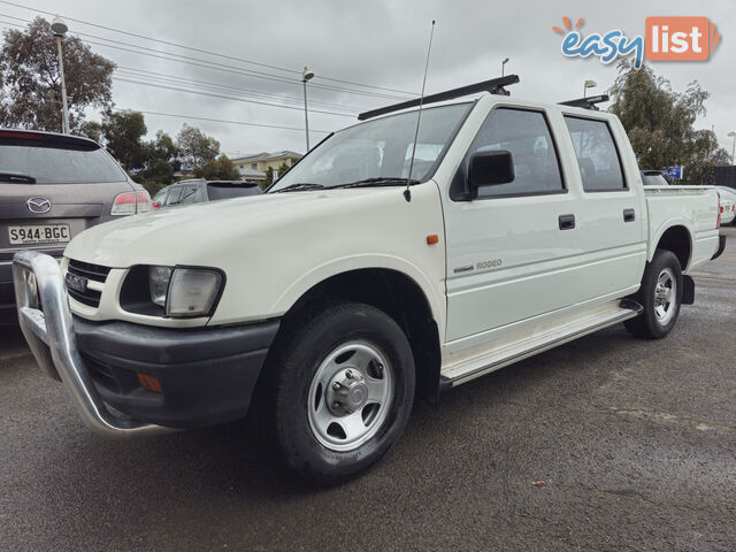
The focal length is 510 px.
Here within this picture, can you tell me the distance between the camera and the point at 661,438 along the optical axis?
8.87ft

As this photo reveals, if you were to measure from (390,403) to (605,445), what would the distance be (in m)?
1.16

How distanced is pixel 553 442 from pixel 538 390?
729mm

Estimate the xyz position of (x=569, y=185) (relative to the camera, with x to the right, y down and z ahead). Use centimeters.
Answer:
(131, -58, 333)

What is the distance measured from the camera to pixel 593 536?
6.36ft

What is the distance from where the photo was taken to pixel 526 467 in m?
2.43

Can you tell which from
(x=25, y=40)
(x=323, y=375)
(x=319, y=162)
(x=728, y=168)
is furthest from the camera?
(x=25, y=40)

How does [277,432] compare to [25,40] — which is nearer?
[277,432]

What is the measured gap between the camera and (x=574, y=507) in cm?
212

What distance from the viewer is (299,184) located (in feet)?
10.6

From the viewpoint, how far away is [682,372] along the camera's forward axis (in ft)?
12.2

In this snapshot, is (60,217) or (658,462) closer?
(658,462)

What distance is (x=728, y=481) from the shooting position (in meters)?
2.31

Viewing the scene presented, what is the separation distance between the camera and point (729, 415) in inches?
117

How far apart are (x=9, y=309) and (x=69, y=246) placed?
160 centimetres

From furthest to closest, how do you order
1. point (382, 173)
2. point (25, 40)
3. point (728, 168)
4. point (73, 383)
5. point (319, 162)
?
point (25, 40)
point (728, 168)
point (319, 162)
point (382, 173)
point (73, 383)

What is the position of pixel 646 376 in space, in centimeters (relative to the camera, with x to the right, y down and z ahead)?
(196, 71, 362)

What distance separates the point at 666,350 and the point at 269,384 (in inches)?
142

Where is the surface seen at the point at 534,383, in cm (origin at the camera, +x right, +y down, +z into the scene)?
(113, 73, 350)

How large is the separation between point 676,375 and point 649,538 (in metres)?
2.08

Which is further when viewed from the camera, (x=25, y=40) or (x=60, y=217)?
(x=25, y=40)

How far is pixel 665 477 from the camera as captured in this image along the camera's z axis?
2332 millimetres

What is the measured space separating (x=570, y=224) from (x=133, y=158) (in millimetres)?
41483
